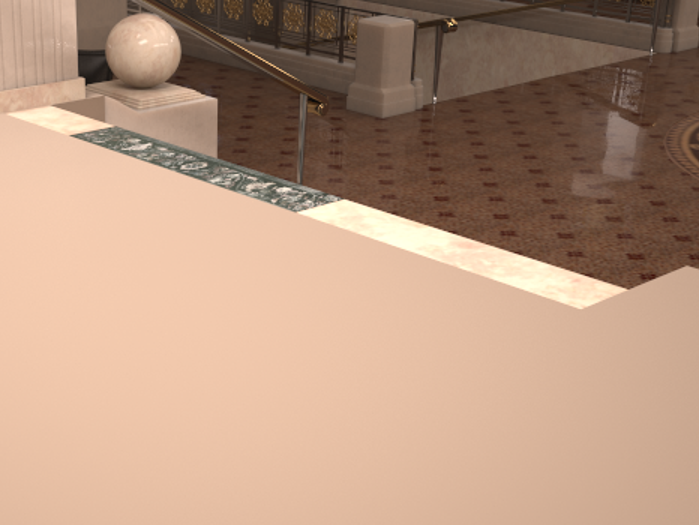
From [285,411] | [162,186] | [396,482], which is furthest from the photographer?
[162,186]

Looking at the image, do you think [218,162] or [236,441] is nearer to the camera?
[236,441]

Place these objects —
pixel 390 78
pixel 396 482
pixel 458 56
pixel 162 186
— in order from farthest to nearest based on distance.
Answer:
pixel 458 56 → pixel 390 78 → pixel 162 186 → pixel 396 482

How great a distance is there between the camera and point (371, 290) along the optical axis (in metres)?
5.29

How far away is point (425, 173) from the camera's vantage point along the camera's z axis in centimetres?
1045

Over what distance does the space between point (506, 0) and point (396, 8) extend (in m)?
1.68

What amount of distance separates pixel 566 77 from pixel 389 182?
14.6 ft

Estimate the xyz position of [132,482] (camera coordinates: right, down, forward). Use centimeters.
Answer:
(-62, 63, 374)

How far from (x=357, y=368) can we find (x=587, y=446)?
86 centimetres

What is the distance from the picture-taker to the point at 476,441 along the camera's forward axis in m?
4.10

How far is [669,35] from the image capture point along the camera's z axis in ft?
50.3

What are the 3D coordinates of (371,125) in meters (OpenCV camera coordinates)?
(0.18, -1.19, 11.81)

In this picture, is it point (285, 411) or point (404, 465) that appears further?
point (285, 411)

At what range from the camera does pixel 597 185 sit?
33.9 ft

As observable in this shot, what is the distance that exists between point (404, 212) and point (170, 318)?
4.73m

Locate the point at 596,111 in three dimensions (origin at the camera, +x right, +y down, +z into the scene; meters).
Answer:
(2.25, -1.36, 12.59)

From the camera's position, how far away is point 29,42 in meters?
7.80

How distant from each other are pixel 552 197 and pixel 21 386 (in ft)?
20.6

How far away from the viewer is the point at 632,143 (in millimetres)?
11548

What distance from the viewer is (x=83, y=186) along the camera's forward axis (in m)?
6.44

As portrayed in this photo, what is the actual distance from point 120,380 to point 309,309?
94 centimetres

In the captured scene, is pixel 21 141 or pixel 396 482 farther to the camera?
pixel 21 141

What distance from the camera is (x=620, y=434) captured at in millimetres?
4198
